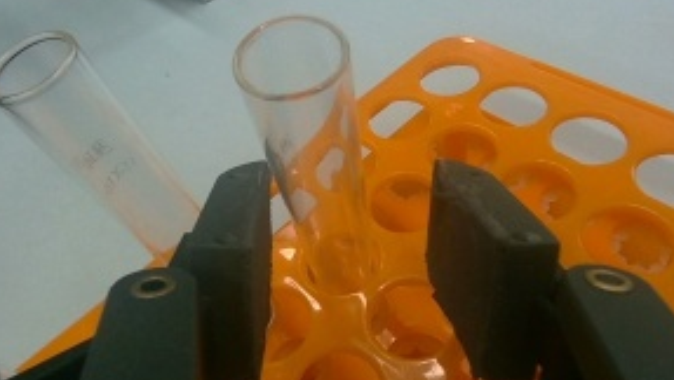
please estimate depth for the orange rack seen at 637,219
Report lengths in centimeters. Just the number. 11.8
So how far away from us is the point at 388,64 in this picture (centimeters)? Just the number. 24.4
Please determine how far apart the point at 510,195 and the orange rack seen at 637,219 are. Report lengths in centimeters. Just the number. 5.3
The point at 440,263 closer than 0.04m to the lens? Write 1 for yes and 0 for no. 0
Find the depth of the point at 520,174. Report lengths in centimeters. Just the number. 13.1
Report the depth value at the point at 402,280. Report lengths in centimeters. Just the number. 11.6
